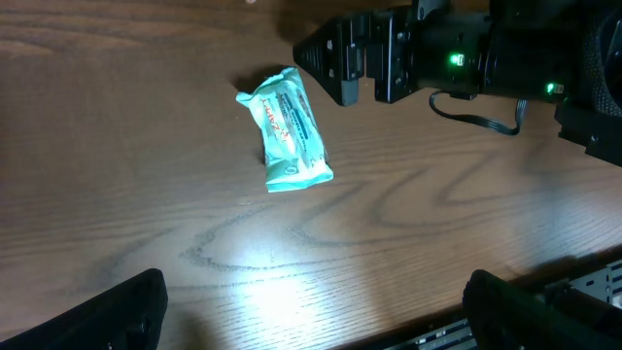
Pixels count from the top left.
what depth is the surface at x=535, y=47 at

18.2 cm.

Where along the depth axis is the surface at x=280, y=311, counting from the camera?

36.9 cm.

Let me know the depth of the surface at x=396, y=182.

38.9 cm.

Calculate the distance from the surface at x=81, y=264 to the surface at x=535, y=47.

41.5 cm.

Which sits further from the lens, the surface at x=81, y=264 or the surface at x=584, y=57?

The surface at x=81, y=264.

